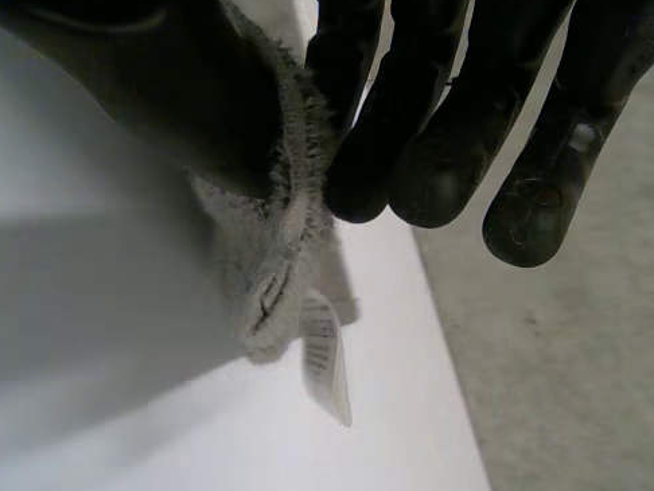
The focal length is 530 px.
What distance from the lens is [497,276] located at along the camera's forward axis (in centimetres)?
60.9

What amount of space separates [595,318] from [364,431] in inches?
11.81

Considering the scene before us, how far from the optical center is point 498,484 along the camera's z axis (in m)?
0.632

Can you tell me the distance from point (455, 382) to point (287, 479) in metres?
0.354

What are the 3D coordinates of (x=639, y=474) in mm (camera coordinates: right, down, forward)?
(345, 252, 550)

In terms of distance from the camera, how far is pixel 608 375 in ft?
1.827

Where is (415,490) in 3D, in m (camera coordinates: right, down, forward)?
(0.082, 0.227, 0.477)

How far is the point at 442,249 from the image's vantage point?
639 mm

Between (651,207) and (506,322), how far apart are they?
19.7cm

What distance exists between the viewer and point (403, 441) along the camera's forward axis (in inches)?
19.15

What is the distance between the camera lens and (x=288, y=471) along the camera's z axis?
34.0cm

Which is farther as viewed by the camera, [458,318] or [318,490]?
[458,318]

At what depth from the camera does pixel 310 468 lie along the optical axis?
360 millimetres

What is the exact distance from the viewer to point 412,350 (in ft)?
1.881

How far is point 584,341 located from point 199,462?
0.453m

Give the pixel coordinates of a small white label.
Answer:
(324, 369)

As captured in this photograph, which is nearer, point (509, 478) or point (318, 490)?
point (318, 490)
